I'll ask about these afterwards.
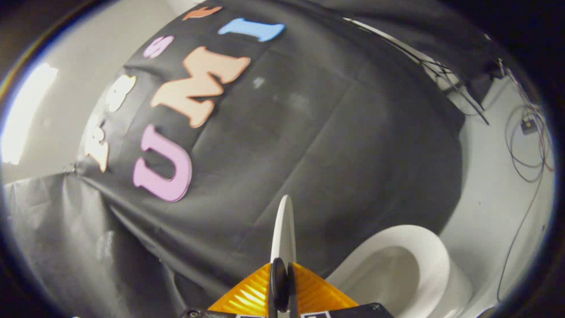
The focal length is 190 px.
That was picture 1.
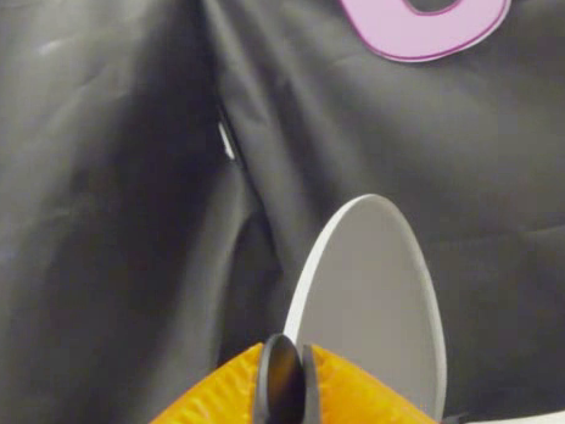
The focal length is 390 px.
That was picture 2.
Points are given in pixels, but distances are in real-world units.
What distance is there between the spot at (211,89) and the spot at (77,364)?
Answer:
20.9 inches.
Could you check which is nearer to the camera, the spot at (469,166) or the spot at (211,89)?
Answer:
The spot at (469,166).
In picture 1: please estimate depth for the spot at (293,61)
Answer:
21.3 inches.
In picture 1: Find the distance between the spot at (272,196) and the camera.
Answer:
21.4 inches.
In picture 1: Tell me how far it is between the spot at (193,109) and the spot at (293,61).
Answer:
15.8 inches.
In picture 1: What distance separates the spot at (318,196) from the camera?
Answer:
20.4 inches.
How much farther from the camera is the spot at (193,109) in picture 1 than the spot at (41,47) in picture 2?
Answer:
6.7 inches.
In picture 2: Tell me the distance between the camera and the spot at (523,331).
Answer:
19.1 inches.
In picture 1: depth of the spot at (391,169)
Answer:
18.9 inches.
